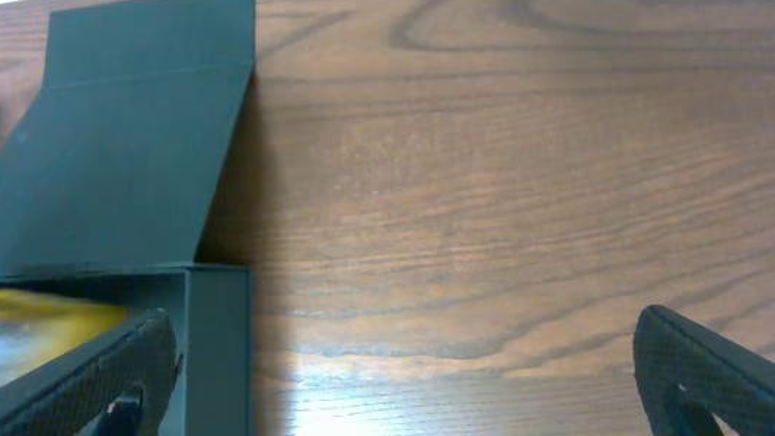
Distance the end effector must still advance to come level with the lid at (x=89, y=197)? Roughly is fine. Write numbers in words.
twenty-two centimetres

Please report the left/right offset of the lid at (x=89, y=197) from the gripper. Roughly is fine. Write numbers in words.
left twenty-two centimetres

